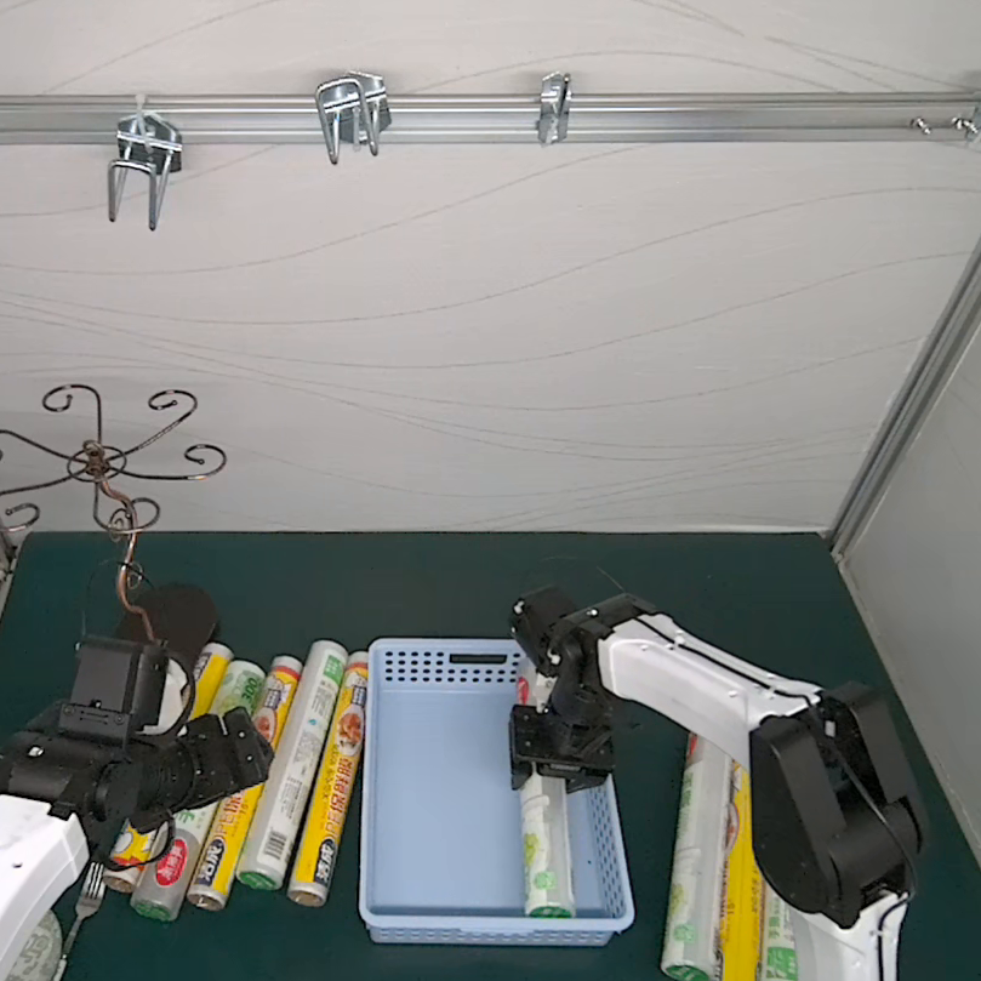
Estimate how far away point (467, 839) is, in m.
0.937
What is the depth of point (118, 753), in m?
0.572
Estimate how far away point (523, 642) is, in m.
0.850
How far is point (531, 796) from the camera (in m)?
0.907
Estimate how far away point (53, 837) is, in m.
0.518
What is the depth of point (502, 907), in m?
0.914
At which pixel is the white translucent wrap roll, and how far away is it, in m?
(263, 868), 0.888 m
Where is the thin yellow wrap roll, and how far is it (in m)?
(318, 853), 0.902 m
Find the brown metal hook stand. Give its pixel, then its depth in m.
(101, 467), 0.862 m
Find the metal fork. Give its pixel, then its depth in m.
(95, 880), 0.910 m
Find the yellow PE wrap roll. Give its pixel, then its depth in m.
(234, 825), 0.921 m
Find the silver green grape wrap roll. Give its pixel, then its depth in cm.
(170, 888), 87.7 cm
